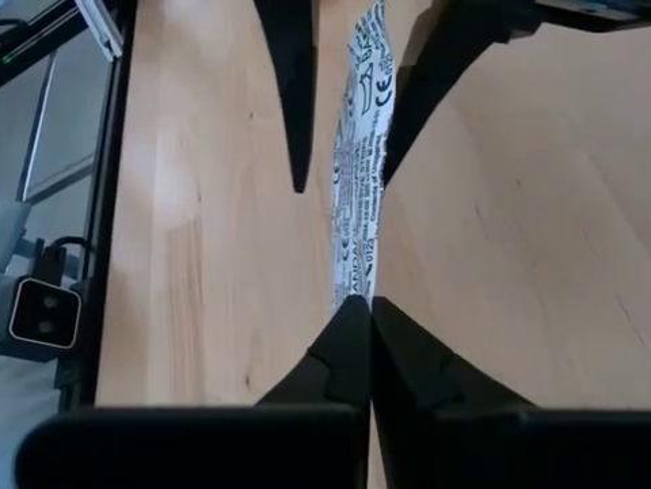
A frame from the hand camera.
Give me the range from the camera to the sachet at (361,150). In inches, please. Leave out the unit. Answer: 4.9
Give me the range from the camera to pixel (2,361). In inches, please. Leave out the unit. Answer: 17.9
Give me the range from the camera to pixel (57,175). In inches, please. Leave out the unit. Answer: 90.1
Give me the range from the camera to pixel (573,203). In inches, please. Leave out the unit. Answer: 8.2
